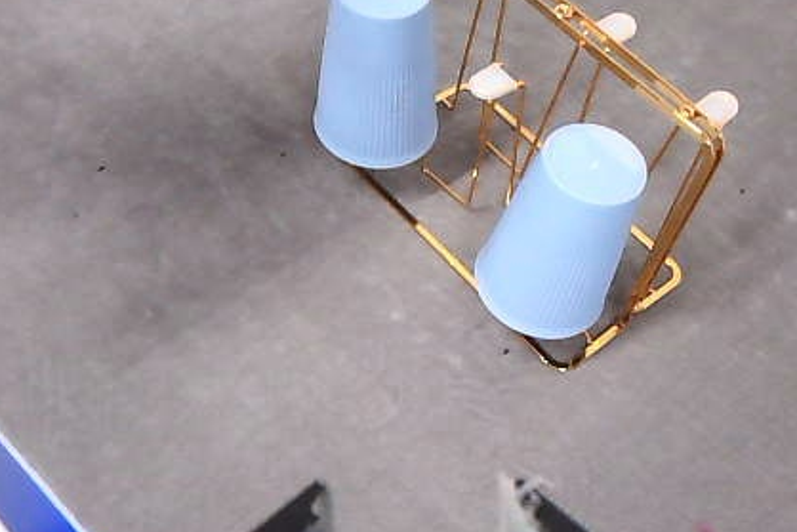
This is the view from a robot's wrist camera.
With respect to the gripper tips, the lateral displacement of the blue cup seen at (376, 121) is 3.2 centimetres left.
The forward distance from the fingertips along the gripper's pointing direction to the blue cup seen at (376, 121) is 40.6 centimetres.
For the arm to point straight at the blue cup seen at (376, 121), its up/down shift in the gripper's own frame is 0.7 centimetres up.
